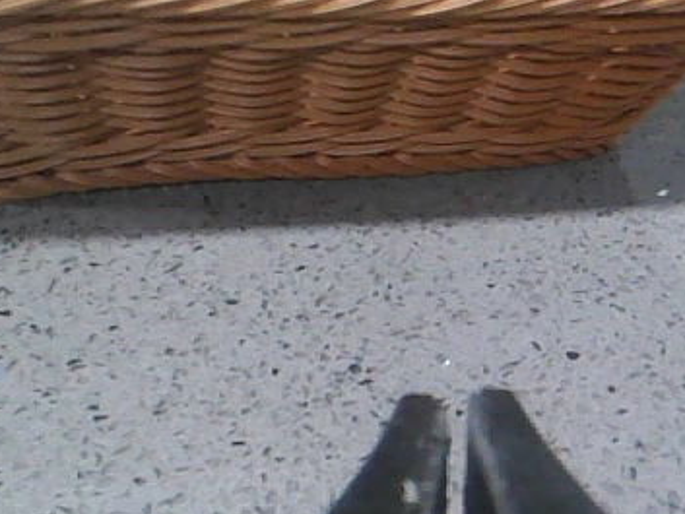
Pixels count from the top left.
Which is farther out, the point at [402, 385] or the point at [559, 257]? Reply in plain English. The point at [559, 257] is the farther one.
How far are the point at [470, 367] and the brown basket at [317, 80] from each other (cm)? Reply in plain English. roughly 6.9 centimetres
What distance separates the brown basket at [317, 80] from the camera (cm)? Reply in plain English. Depth: 20.6 centimetres.
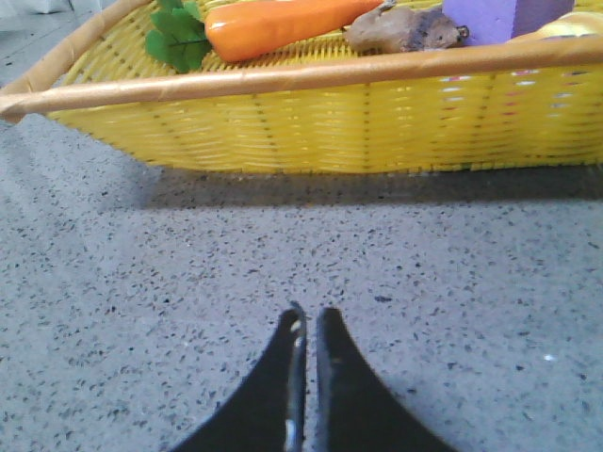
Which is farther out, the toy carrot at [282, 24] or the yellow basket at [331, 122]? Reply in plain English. The toy carrot is the farther one.
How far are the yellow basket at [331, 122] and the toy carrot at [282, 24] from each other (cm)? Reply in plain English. roughly 19.1 centimetres
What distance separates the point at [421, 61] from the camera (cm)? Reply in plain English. Depth: 16.4 centimetres.
